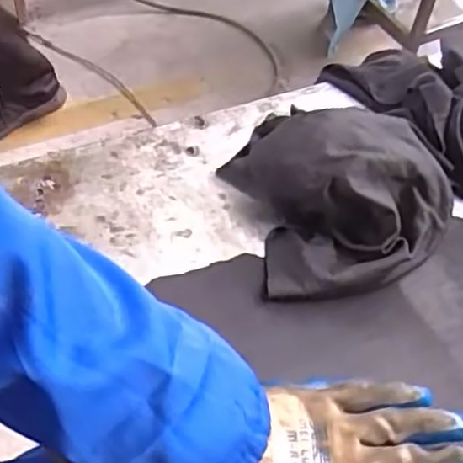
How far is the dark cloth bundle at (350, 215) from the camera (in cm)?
48.7
